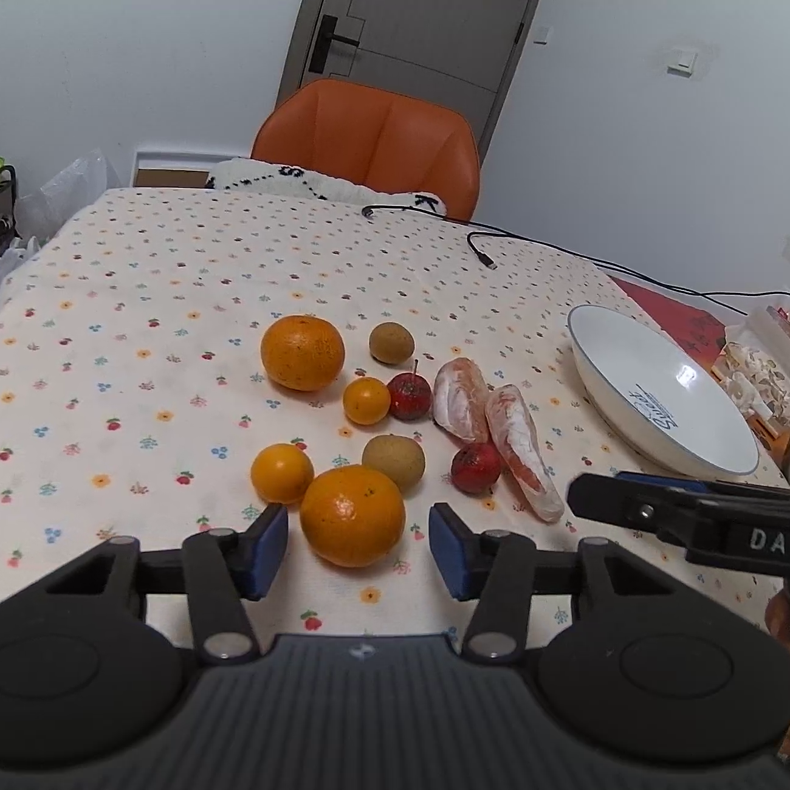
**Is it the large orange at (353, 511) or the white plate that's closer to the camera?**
large orange

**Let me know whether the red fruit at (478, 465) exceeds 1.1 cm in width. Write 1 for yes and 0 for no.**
1

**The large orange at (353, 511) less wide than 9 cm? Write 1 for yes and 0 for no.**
1

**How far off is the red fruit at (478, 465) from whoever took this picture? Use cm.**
20.4

